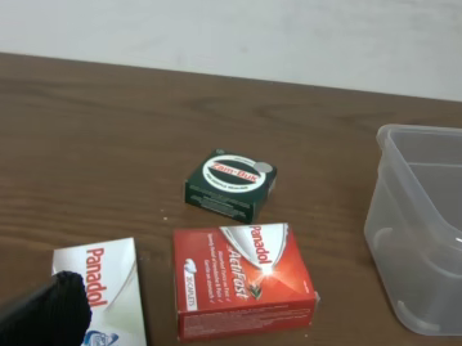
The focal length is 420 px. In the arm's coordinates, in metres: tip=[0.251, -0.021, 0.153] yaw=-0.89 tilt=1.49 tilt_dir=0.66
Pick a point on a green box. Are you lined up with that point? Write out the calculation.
Green box: pixel (228, 185)
Spot straight below the gripper: below the picture
Error right in the picture ≈ -0.016 m
Error up in the picture ≈ 0.224 m
Picture right, in the arm's axes = (cos(yaw), sin(yaw)) = (cos(-0.89), sin(-0.89)) = (0.629, -0.777)
Picture up, in the arm's axes = (-sin(yaw), cos(yaw)) = (0.777, 0.629)
Move = error right * picture right + error up * picture up = -0.016 * (0.629, -0.777) + 0.224 * (0.777, 0.629) = (0.164, 0.153) m
New position = tip + move = (0.251, -0.021) + (0.164, 0.153) = (0.415, 0.132) m
Distance to move = sqrt(0.164^2 + 0.153^2) = 0.224 m
Lined up (within 0.02 m)? 0.224 >= 0.02, so no
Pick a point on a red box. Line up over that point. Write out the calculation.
Red box: pixel (245, 292)
Spot straight below the gripper: below the picture
Error right in the picture ≈ 0.005 m
Error up in the picture ≈ 0.112 m
Picture right, in the arm's axes = (cos(yaw), sin(yaw)) = (cos(-0.89), sin(-0.89)) = (0.629, -0.777)
Picture up, in the arm's axes = (-sin(yaw), cos(yaw)) = (0.777, 0.629)
Move = error right * picture right + error up * picture up = 0.005 * (0.629, -0.777) + 0.112 * (0.777, 0.629) = (0.090, 0.067) m
New position = tip + move = (0.251, -0.021) + (0.090, 0.067) = (0.341, 0.046) m
Distance to move = sqrt(0.090^2 + 0.067^2) = 0.112 m
Lined up before the move (within 0.02 m)? 0.112 >= 0.02, so no
